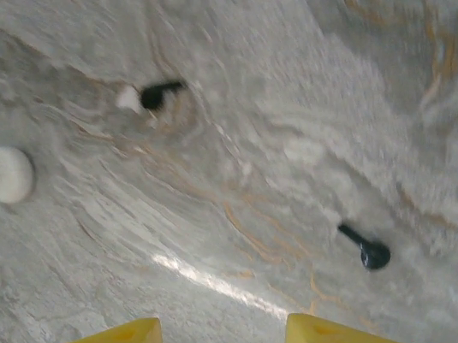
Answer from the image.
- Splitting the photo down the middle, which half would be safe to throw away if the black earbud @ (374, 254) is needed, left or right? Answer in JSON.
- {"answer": "left"}
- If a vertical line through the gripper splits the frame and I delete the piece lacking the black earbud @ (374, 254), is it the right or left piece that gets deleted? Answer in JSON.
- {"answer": "left"}
